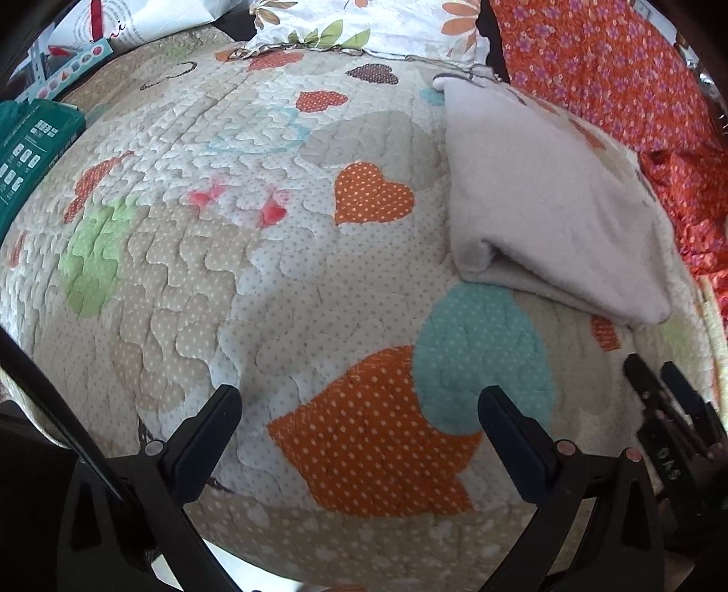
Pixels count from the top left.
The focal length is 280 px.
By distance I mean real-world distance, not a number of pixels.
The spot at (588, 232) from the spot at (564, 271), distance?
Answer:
5.6 centimeters
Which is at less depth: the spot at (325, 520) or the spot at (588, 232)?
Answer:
The spot at (325, 520)
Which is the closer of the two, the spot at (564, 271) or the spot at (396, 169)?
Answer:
The spot at (564, 271)
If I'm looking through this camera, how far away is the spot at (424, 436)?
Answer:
11.5 centimeters
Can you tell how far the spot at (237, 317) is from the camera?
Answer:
12.7 centimeters
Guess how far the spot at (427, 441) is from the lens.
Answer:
11.4 centimeters
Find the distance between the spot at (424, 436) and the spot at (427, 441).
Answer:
0.3 centimeters
